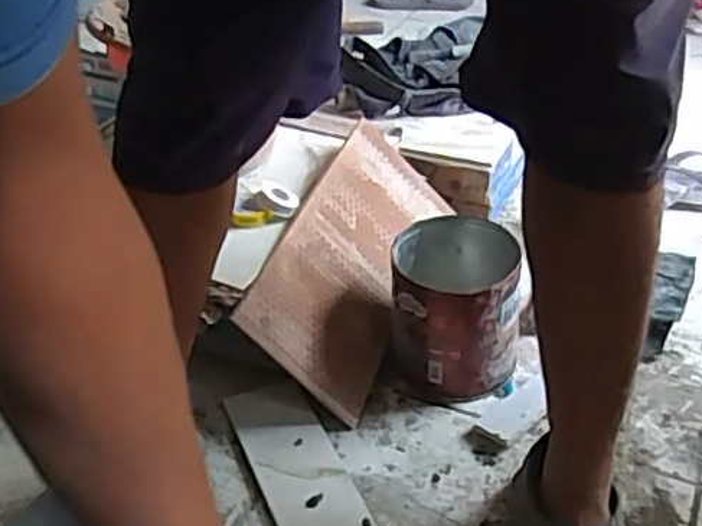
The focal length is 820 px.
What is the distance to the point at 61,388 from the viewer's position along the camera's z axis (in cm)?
31.0

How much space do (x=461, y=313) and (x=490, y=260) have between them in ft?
0.285

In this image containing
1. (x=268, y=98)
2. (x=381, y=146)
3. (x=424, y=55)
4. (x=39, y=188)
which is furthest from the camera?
(x=424, y=55)

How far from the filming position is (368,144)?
43.84 inches

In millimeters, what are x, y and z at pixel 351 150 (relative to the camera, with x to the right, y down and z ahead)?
(0, -150, 1093)

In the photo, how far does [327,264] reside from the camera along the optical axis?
38.87 inches

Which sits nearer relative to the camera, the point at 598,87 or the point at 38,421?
the point at 38,421

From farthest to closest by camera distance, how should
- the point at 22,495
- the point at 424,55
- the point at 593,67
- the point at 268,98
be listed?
the point at 424,55 → the point at 22,495 → the point at 268,98 → the point at 593,67

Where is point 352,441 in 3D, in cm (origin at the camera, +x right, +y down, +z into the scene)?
(0.1, 19.7, 90.5)

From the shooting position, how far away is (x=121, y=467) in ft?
1.055

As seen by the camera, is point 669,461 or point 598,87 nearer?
point 598,87

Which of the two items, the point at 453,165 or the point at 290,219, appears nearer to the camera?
the point at 290,219

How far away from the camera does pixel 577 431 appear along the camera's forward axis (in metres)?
0.688

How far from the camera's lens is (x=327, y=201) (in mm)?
1024

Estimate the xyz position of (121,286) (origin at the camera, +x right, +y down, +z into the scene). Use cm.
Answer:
(-9.4, 0.9, 33.3)

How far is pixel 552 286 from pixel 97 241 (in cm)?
47.0

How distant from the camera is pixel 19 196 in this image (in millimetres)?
294

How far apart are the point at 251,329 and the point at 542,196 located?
347 mm

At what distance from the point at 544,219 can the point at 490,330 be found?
0.238 metres

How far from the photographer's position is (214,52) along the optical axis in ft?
2.036

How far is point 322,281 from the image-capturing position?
3.184 feet

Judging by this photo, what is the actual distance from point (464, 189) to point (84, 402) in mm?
944

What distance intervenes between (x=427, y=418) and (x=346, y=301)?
166 millimetres
